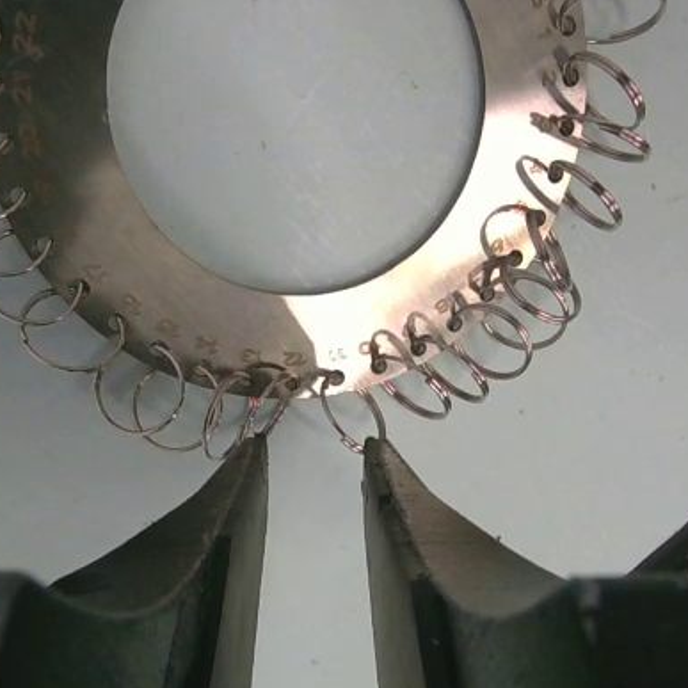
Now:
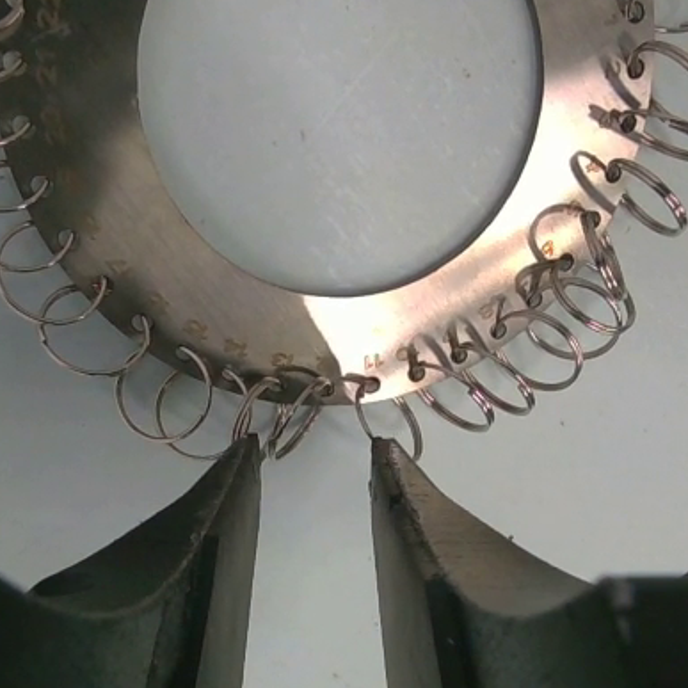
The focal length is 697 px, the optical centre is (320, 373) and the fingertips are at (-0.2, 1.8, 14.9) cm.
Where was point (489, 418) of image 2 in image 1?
[447, 406]
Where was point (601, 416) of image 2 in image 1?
[556, 403]
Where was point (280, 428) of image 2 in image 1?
[251, 420]
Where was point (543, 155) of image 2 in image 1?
[489, 159]
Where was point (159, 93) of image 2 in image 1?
[127, 108]
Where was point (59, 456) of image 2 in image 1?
[42, 451]
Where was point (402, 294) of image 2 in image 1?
[362, 291]
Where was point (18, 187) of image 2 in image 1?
out of view
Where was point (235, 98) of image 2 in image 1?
[199, 112]
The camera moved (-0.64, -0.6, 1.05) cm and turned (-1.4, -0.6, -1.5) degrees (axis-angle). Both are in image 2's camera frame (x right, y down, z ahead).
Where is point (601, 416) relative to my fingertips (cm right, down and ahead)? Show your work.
Same point in image 1: (556, 403)
Lens distortion: small
Without the rotation = (556, 403) rotated by (1.4, 0.6, 1.5) degrees = (563, 392)
Disparity in x = 563 − 601 = -38 px
Pixels from centre = 563 − 320 = 243 px
Depth = (focal length × move right − pixels from centre × move ahead) ÷ disparity = (697 × (-0.64) − 243 × 1.05) ÷ (-38) = (-446.08 − 255.15) ÷ (-38) = -701.23 ÷ (-38) = 18.5 cm
Right of the camera = (x − centre x) × depth ÷ focal length = (601 − 320) × 18.5 ÷ 697 = 7.5 cm
Down from the camera = (y − centre y) × depth ÷ focal length = (416 − 373) × 18.5 ÷ 697 = 1.1 cm
Offset = (right, down, depth) − fingertips = (7.5, 1.1, 18.5) − (-0.2, 1.8, 14.9) = (7.7, -0.7, 3.6) cm
Is that point where the fingertips would close? no
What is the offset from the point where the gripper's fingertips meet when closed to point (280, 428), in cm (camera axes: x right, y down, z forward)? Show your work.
Same point in image 1: (251, 420)
Lens distortion: small
Without the rotation = (251, 420) rotated by (1.4, 0.6, 1.5) degrees = (257, 401)
Disparity in y = 401 − 428 = -27 px
Pixels from centre = 401 − 373 = 28 px
Depth = (focal length × move down − pixels from centre × move ahead) ÷ disparity = (697 × (-0.6) − 28 × 1.05) ÷ (-27) = (-418.2 − 29.4) ÷ (-27) = -447.6 ÷ (-27) = 16.6 cm
Right of the camera = (x − centre x) × depth ÷ focal length = (280 − 320) × 16.6 ÷ 697 = -1.0 cm
Down from the camera = (y − centre y) × depth ÷ focal length = (428 − 373) × 16.6 ÷ 697 = 1.3 cm
Offset = (right, down, depth) − fingertips = (-1.0, 1.3, 16.6) − (-0.2, 1.8, 14.9) = (-0.8, -0.5, 1.7) cm
Is that point where the fingertips would close? maybe
